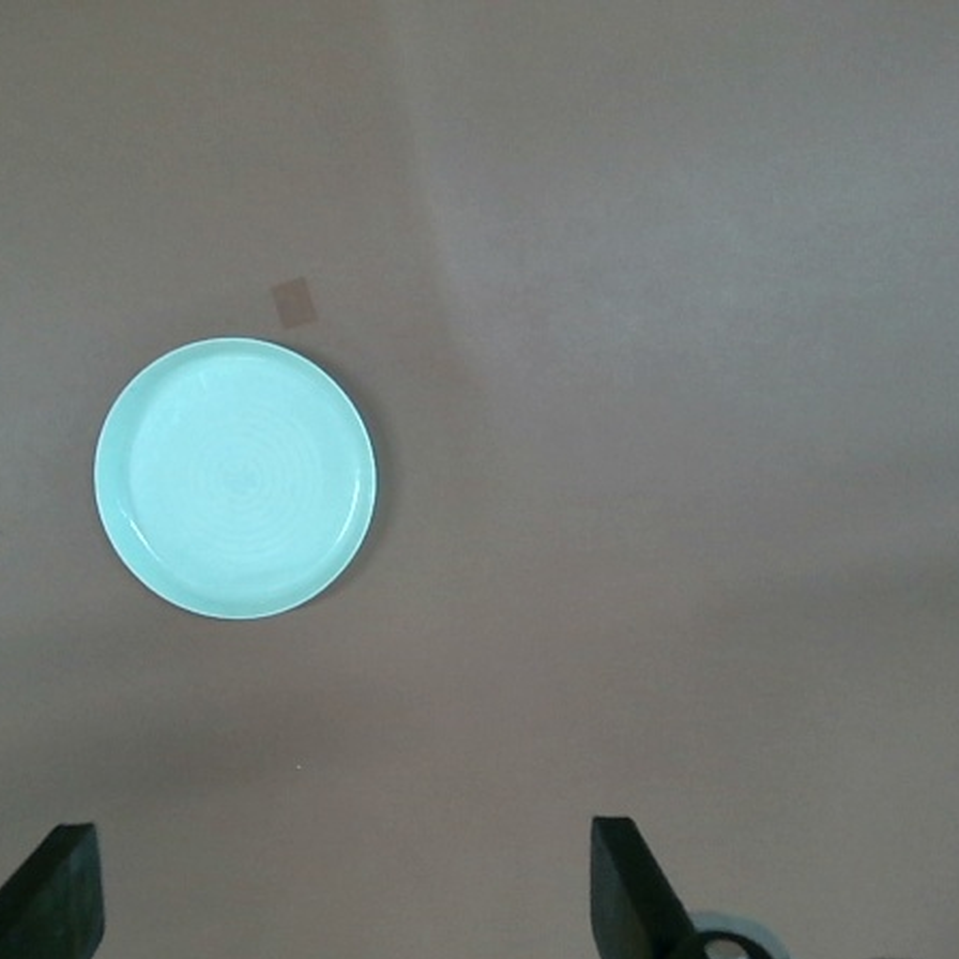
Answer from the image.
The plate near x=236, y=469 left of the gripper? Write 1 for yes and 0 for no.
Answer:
1
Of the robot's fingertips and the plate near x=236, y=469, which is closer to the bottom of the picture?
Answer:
the robot's fingertips
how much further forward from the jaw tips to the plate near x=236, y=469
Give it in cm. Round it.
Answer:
40 centimetres
